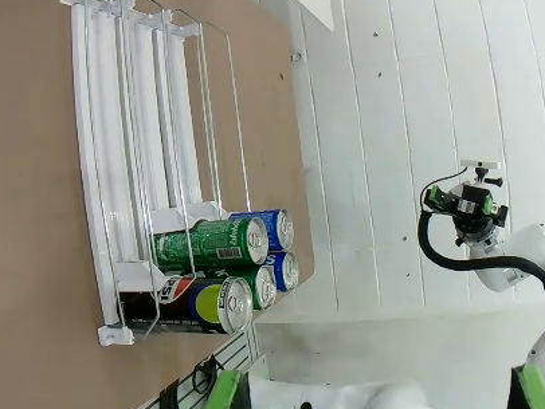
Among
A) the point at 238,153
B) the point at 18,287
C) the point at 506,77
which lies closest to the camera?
the point at 18,287

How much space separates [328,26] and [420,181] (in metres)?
0.718

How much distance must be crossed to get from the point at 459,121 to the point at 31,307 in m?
1.716

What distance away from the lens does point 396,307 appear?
193.9 centimetres

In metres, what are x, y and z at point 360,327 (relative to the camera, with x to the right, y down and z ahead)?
(0.374, 0.529, 2.017)

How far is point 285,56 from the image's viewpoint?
3.450 ft

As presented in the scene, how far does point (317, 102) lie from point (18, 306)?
1.759 m

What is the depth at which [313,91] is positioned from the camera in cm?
201.7

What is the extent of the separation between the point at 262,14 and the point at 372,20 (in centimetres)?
107.4

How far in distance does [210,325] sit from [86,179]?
19.3 centimetres

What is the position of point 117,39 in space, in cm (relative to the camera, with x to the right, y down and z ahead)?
(-18.1, -19.2, 52.6)

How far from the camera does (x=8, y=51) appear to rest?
38.7cm

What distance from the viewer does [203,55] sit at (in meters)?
0.705

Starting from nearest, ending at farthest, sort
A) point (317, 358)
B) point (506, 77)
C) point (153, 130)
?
point (153, 130) < point (506, 77) < point (317, 358)

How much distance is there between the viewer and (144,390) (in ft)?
1.714

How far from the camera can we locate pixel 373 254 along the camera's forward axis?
196.2 cm

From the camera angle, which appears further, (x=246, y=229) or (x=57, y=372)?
(x=246, y=229)

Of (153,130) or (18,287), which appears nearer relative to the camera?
(18,287)

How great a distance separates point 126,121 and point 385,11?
160.9 cm

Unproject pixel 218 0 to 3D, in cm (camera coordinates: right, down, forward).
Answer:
(-9.6, -34.6, 77.6)

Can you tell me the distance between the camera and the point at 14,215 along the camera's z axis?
390 mm

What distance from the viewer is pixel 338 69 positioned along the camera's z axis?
1955 mm
